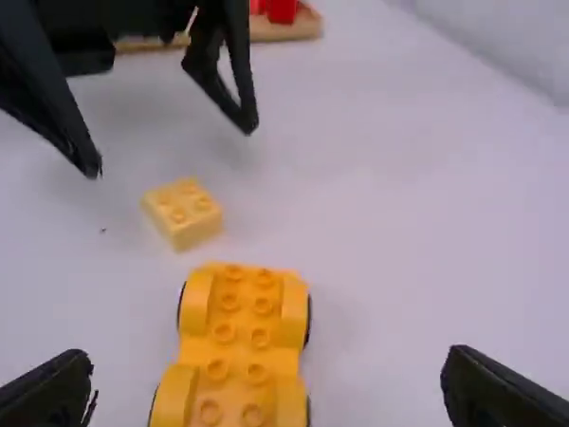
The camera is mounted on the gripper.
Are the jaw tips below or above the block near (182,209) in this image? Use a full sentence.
In the image, the jaw tips are below the block near (182,209).
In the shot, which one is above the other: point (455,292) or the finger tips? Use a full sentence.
In the shot, point (455,292) is above the finger tips.
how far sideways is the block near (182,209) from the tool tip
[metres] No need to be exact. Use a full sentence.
The lateral shift required before the jaws line up with the block near (182,209) is 0.05 m left.
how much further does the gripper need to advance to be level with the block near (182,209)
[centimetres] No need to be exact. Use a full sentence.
To be level with the block near (182,209), the gripper must still advance 12 cm.
